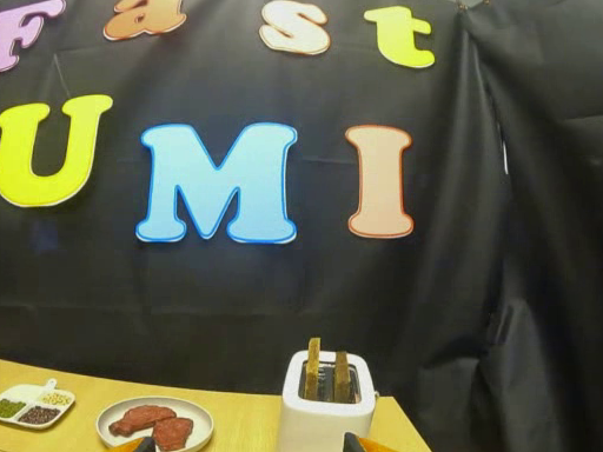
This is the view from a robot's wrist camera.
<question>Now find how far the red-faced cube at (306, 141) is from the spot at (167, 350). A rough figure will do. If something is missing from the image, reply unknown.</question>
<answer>unknown</answer>
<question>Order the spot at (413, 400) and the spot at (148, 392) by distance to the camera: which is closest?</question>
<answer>the spot at (148, 392)</answer>
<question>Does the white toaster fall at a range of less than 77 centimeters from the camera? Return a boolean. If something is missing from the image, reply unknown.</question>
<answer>true</answer>
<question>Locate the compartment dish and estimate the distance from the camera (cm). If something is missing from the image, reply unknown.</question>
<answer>(31, 404), 50 centimeters</answer>
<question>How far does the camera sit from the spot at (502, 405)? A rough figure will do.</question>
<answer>66 centimeters</answer>
